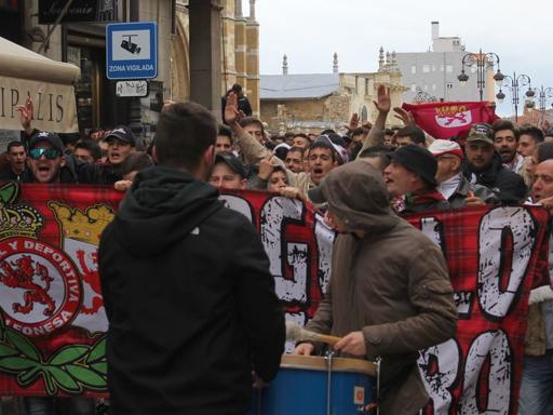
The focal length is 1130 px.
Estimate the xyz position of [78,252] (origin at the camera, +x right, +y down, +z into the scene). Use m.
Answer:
(-1.20, 0.27, 6.86)

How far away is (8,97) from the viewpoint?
29.1 ft

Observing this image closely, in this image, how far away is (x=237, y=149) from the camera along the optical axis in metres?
12.8

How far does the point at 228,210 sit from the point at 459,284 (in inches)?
113

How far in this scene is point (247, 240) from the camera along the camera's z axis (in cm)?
377

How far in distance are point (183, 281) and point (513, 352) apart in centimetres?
302

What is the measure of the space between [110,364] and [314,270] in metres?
2.96

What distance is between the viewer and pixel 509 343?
6.26 meters

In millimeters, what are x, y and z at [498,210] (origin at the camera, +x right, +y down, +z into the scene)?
(1255, 15, 6359)

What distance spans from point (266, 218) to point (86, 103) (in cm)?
1490

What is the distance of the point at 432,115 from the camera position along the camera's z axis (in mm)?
12544

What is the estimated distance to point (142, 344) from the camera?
12.6 feet

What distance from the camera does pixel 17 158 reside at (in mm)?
10164

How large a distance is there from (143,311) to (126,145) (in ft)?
16.3

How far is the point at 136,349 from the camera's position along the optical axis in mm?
3848

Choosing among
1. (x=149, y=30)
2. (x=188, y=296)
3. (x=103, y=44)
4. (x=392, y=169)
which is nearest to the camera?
(x=188, y=296)

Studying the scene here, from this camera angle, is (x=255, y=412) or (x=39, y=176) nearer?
(x=255, y=412)

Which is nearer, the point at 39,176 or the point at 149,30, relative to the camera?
the point at 39,176

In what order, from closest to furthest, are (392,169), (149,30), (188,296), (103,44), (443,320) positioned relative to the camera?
(188,296) → (443,320) → (392,169) → (149,30) → (103,44)

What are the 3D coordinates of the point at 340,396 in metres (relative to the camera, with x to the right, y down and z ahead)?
(0.25, 0.73, 4.35)

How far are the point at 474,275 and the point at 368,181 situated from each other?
1976 mm

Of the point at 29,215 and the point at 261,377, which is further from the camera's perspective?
the point at 29,215

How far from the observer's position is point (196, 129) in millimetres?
3862
